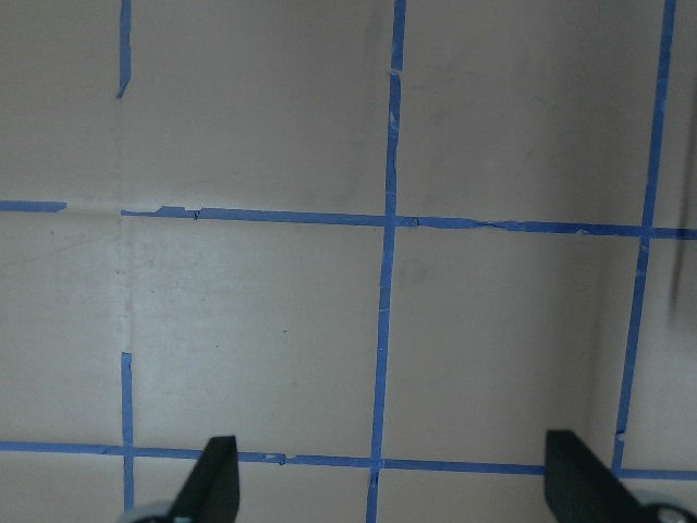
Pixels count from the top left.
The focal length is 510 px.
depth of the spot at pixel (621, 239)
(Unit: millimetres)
approximately 470mm
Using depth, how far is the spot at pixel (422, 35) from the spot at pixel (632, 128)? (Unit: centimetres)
approximately 20.7cm
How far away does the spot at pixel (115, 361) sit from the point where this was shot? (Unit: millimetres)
approximately 491mm
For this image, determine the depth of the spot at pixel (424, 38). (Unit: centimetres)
approximately 44.8cm
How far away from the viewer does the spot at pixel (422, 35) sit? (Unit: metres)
approximately 0.448m
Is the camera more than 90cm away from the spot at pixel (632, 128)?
no
